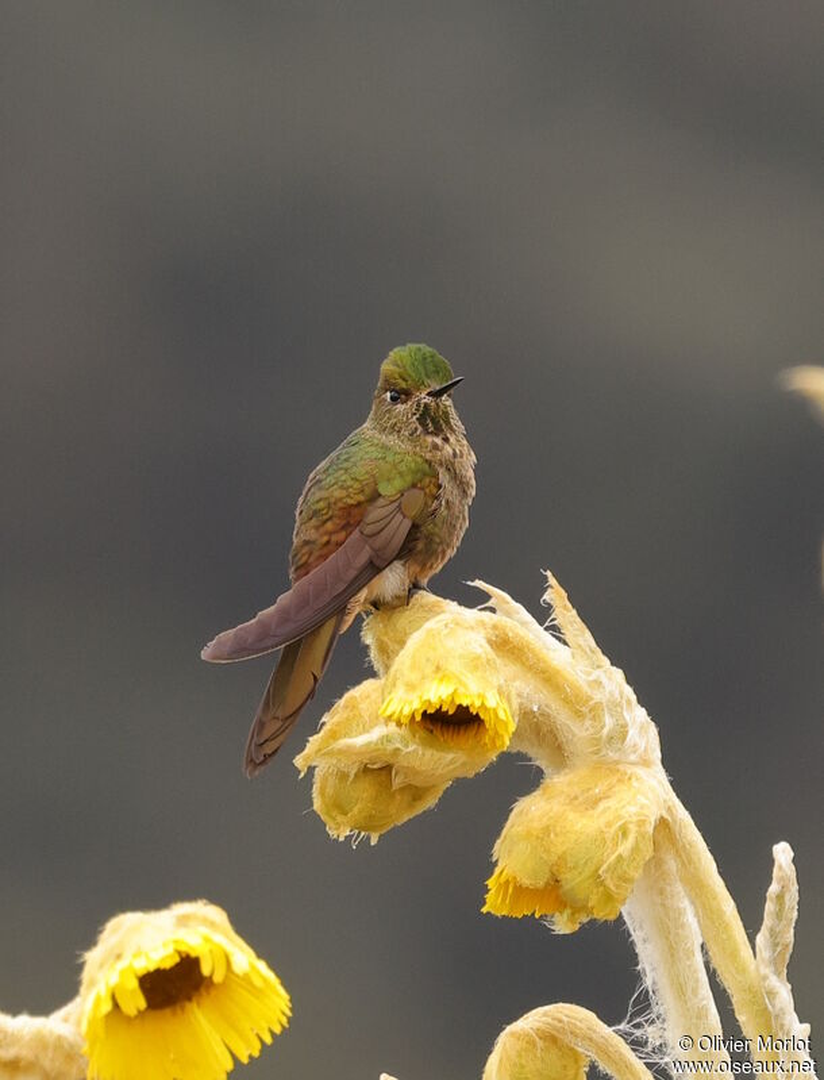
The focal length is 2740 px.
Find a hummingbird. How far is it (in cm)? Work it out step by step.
Pixel: (359, 535)
Edges: (246, 771), (449, 365)
Apparent span = sqrt((449 - 246)^2 + (771 - 365)^2) = 454 px
Actual span: about 10.8 cm
Depth = focal length * actual span / apparent span = 2740 * 10.8 / 454 = 65.2 cm
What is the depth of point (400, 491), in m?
0.66
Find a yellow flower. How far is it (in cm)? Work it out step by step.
Pixel: (577, 845)
Edges: (493, 914), (655, 773)
Apparent span = sqrt((655 - 493)^2 + (914 - 773)^2) = 215 px
Actual span: about 4.4 cm
Depth = focal length * actual span / apparent span = 2740 * 4.4 / 215 = 56.1 cm
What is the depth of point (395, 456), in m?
0.66
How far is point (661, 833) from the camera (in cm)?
58.8
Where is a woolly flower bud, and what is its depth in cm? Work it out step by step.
Pixel: (376, 767)
Edges: (297, 756), (482, 767)
Apparent span = sqrt((482 - 297)^2 + (767 - 756)^2) = 185 px
Actual span: about 4.0 cm
Depth = focal length * actual span / apparent span = 2740 * 4.0 / 185 = 59.2 cm
